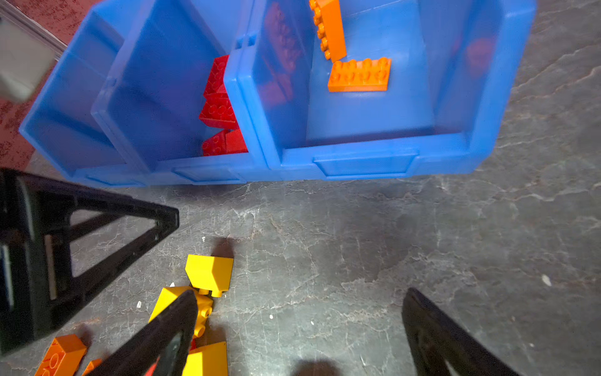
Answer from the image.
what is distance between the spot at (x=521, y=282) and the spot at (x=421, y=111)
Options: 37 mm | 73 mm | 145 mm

145 mm

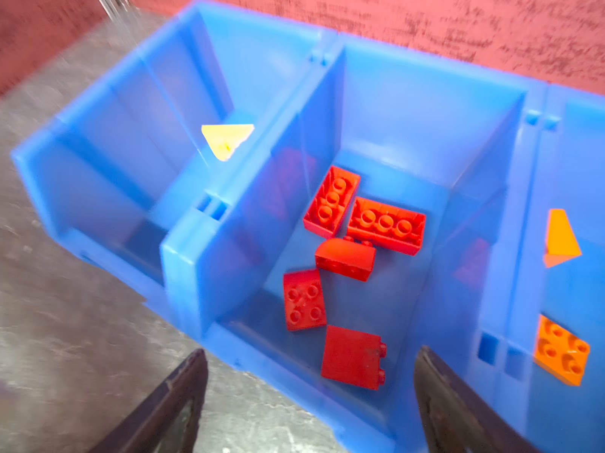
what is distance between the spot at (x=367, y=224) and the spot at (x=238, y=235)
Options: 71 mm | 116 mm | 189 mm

116 mm

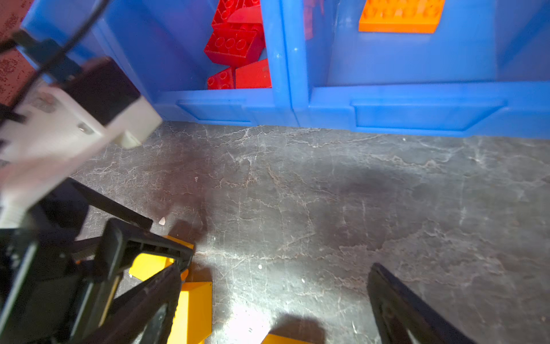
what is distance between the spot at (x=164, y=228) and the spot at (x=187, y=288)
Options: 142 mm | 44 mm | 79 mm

79 mm

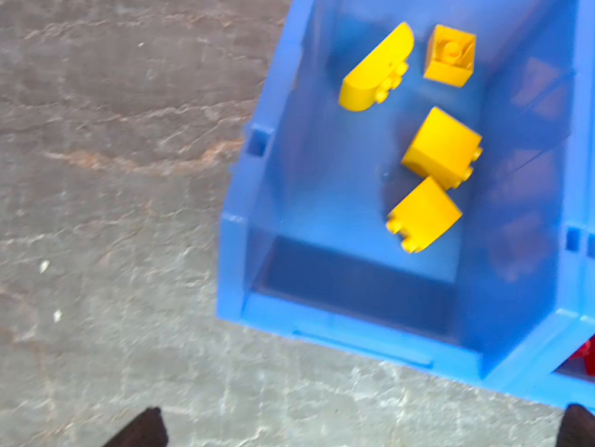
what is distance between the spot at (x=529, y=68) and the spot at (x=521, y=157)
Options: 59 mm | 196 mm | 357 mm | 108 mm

59 mm

